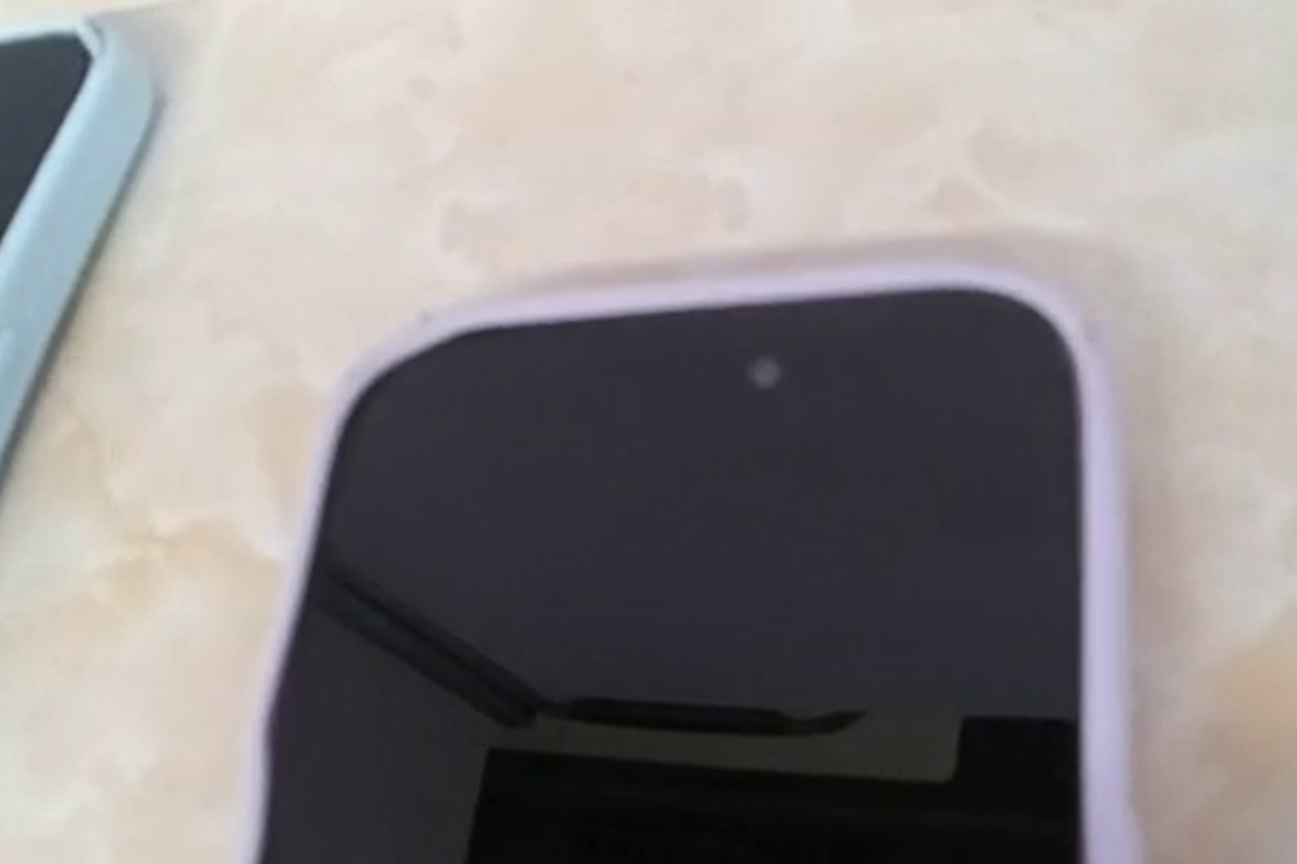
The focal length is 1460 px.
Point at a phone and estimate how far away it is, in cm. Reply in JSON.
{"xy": [692, 859], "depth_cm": 11.5}
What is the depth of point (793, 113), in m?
0.153
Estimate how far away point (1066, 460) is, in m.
0.119
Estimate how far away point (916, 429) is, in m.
0.122
